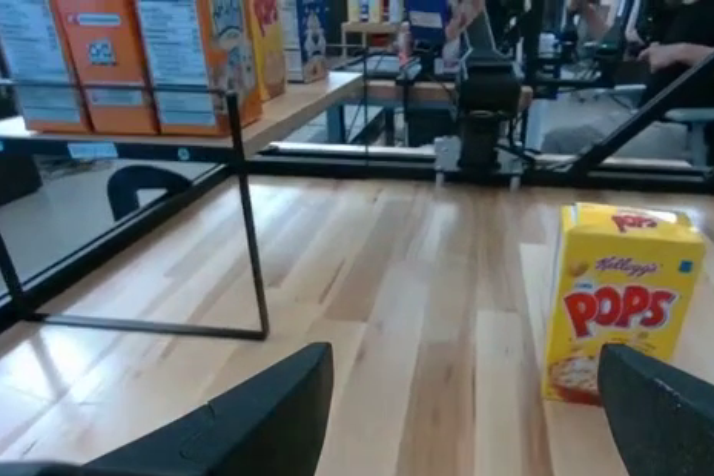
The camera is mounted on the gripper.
| Cam-frame gripper up/down to face the orange box at (26, 22) | up |
| the orange box at (26, 22) lateral side vs the fingertips | left |
